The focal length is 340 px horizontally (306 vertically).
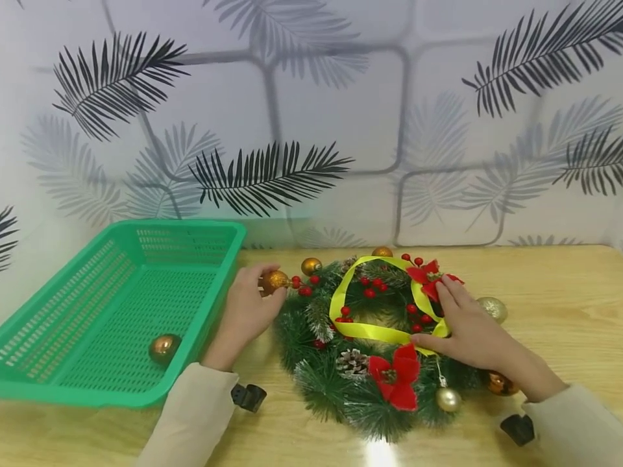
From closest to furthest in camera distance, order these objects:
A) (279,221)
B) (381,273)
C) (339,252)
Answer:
(381,273), (279,221), (339,252)

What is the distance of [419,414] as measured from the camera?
0.383 m

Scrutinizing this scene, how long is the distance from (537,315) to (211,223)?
58.0cm

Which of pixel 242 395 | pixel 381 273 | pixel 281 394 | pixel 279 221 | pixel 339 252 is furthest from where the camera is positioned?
pixel 339 252

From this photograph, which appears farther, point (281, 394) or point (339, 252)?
point (339, 252)

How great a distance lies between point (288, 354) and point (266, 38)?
465mm

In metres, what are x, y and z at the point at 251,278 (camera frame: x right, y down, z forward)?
(-0.075, 0.063, 0.421)

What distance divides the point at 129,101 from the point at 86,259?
29.0 cm

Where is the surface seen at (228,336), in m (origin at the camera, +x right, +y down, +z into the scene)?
(-0.091, 0.125, 0.367)

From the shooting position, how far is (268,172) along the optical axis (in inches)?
21.91

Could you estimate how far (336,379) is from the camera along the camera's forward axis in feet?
1.324

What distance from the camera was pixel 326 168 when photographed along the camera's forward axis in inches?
21.42

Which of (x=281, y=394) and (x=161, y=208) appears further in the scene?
(x=161, y=208)

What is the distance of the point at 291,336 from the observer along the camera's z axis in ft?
1.519

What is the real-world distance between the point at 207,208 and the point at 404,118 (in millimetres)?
370

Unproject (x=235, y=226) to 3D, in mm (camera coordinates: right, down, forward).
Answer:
(-135, -14, 600)

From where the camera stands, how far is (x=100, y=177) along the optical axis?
1.968 ft

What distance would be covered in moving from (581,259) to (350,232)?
0.420 meters

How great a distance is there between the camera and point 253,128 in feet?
1.686

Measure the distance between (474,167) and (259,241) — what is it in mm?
421

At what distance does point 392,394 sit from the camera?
375 mm

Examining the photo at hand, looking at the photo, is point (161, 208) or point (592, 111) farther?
point (161, 208)

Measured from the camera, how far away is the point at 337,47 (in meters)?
0.440
